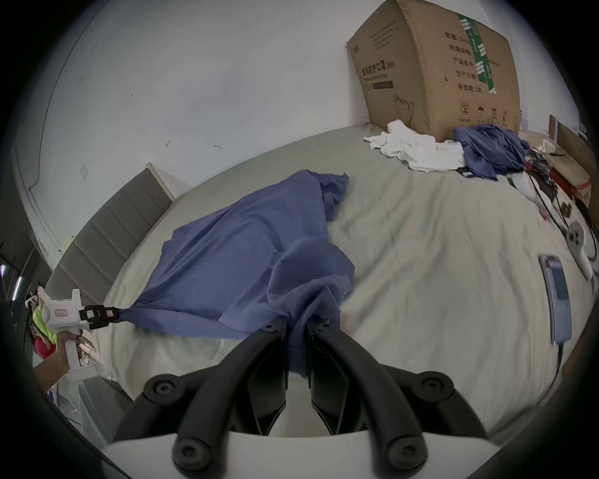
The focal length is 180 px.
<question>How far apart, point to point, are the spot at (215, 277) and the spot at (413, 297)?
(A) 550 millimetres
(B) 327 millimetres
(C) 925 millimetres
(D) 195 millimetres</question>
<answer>B</answer>
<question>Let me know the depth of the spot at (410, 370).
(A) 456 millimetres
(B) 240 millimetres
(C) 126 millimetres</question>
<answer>C</answer>
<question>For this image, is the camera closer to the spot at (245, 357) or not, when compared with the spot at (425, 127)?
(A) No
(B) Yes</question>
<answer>B</answer>
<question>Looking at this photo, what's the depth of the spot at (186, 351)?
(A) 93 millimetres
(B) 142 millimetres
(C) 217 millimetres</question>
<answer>C</answer>
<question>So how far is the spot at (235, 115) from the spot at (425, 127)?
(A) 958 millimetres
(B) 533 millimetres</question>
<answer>A</answer>
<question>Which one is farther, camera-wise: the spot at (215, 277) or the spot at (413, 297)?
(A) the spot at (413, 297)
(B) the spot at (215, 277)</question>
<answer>B</answer>
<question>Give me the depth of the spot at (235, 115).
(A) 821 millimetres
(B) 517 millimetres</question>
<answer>A</answer>
